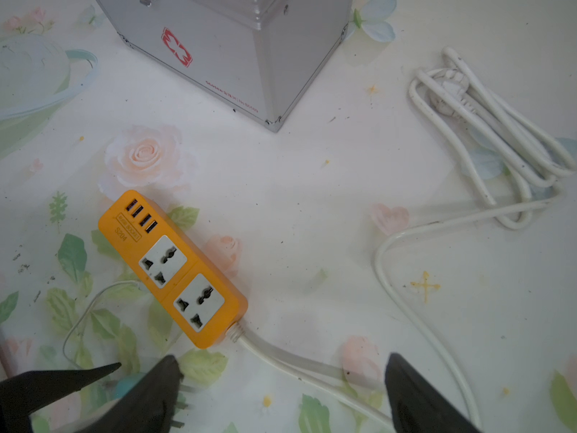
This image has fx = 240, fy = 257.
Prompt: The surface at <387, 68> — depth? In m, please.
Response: Approximately 0.303 meters.

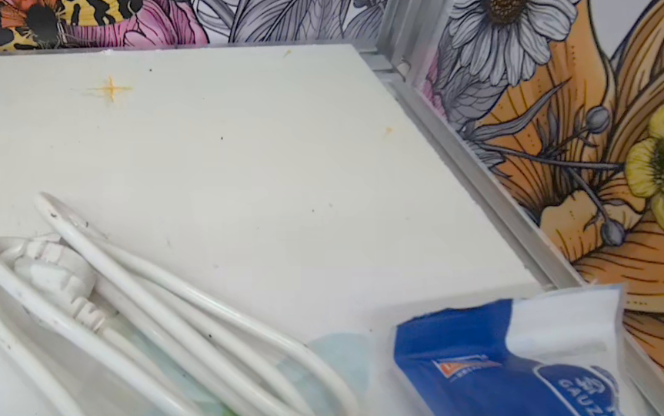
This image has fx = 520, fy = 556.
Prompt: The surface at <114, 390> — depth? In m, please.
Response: Approximately 0.184 meters.

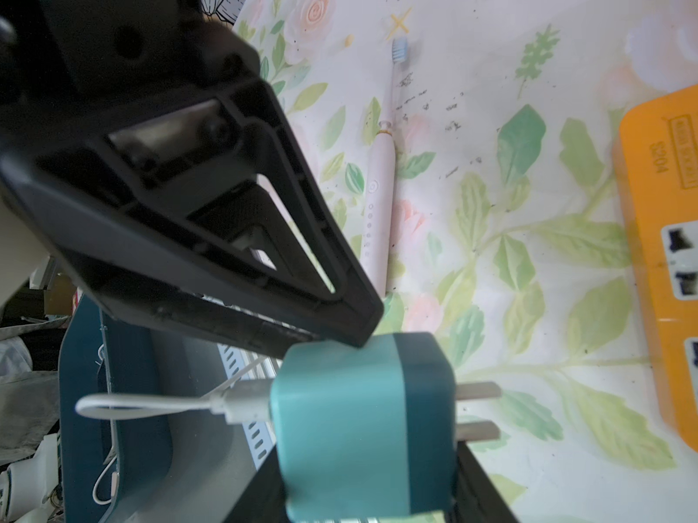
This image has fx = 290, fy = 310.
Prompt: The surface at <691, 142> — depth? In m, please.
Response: Approximately 0.128 meters.

